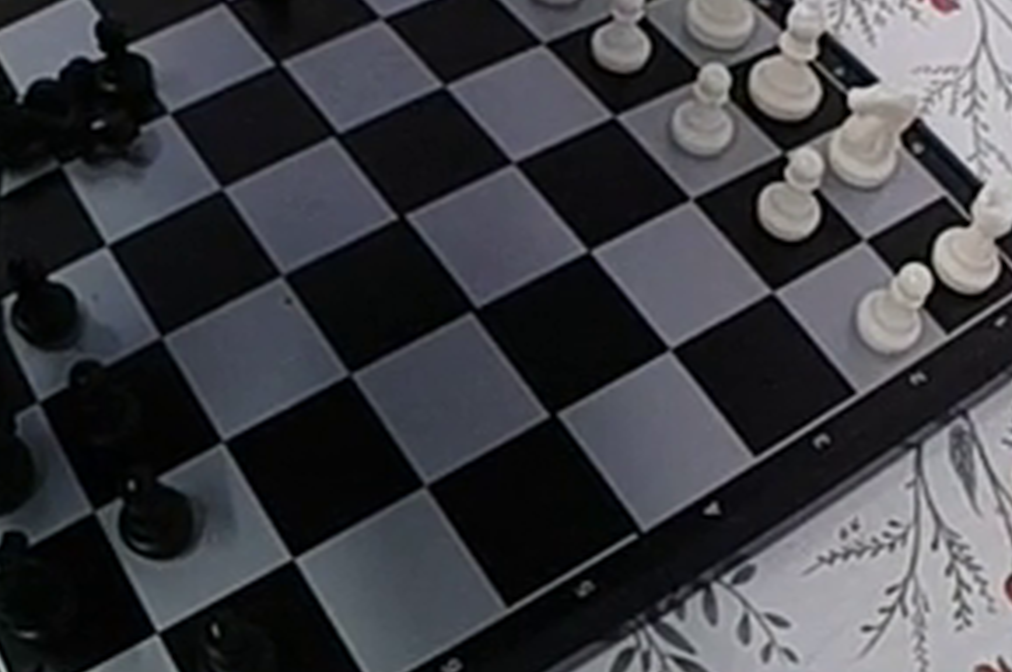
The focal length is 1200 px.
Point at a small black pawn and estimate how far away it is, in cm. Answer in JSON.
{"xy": [155, 509], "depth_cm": 24.3}
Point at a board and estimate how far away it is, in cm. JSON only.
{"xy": [481, 369], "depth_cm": 26.0}
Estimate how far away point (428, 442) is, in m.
0.253
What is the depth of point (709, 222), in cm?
27.4
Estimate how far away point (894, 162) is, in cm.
27.1
